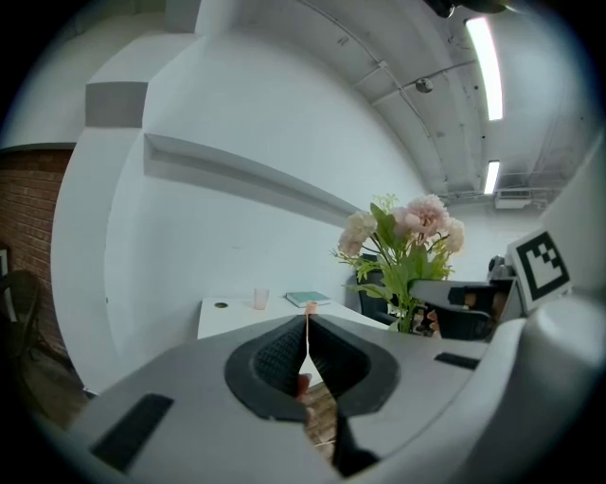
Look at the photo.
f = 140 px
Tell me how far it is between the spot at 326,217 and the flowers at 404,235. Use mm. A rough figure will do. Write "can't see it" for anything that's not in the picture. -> 978 mm.
